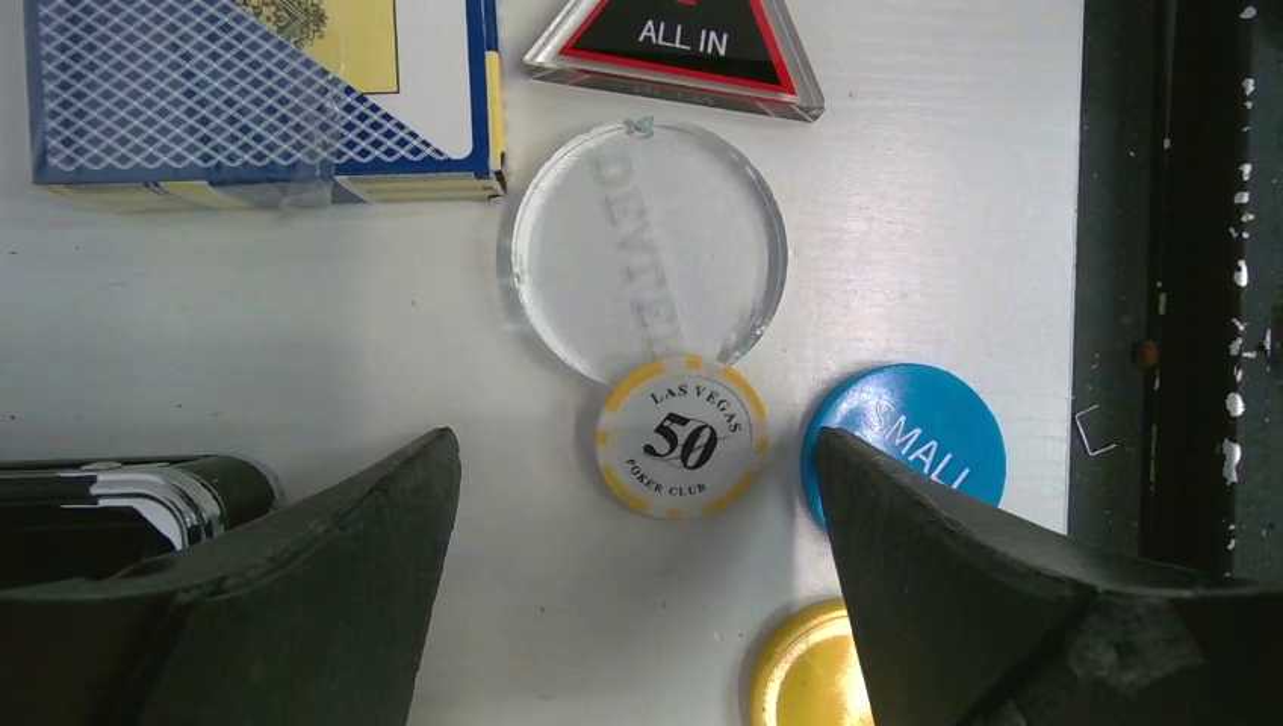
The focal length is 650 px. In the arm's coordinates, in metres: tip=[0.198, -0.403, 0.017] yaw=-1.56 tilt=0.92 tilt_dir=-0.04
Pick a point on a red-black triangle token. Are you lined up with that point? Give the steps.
Red-black triangle token: at (692, 38)
Going straight down, the gripper lands at: (638, 442)
Offset right in the image ≈ 0.013 m
Offset up in the image ≈ 0.094 m
Image right, in the arm's axes = (cos(yaw), sin(yaw)) = (cos(-1.56), sin(-1.56)) = (0.011, -1.000)
Image up, in the arm's axes = (-sin(yaw), cos(yaw)) = (1.000, 0.011)
Move = offset right · image right + offset up · image up = 0.013 · (0.011, -1.000) + 0.094 · (1.000, 0.011) = (0.094, -0.012) m
Goal = tip + move = (0.198, -0.403) + (0.094, -0.012) = (0.292, -0.415) m
Length of the move = √(0.094² + (-0.012)²) = 0.095 m
Lined up (within 0.02 m)? 0.095 ≥ 0.02, so no
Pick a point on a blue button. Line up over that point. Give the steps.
Blue button: at (907, 404)
Going straight down, the gripper lands at: (638, 442)
Offset right in the image ≈ 0.065 m
Offset up in the image ≈ 0.008 m
Image right, in the arm's axes = (cos(yaw), sin(yaw)) = (cos(-1.56), sin(-1.56)) = (0.011, -1.000)
Image up, in the arm's axes = (-sin(yaw), cos(yaw)) = (1.000, 0.011)
Move = offset right · image right + offset up · image up = 0.065 · (0.011, -1.000) + 0.008 · (1.000, 0.011) = (0.009, -0.065) m
Goal = tip + move = (0.198, -0.403) + (0.009, -0.065) = (0.207, -0.468) m
Length of the move = √(0.009² + (-0.065)²) = 0.066 m
Already lined up (within 0.02 m)? 0.066 ≥ 0.02, so no
